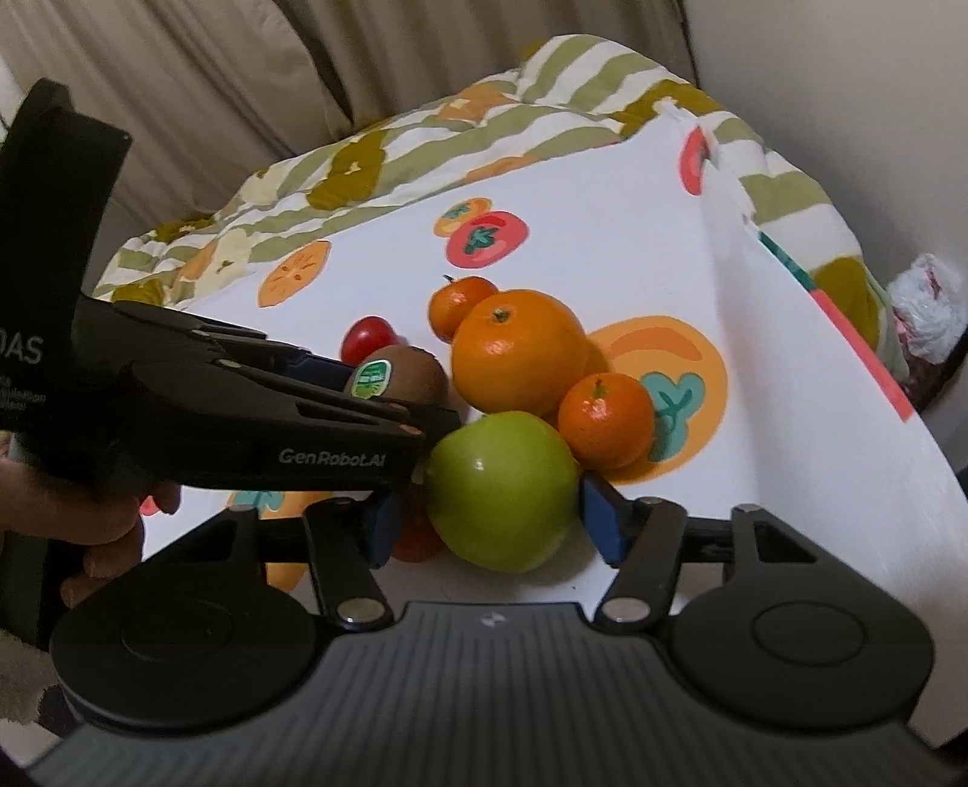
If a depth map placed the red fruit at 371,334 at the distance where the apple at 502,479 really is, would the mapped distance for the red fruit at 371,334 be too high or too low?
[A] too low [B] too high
[A] too low
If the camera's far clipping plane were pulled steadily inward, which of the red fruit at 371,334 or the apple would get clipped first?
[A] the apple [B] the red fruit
[B] the red fruit
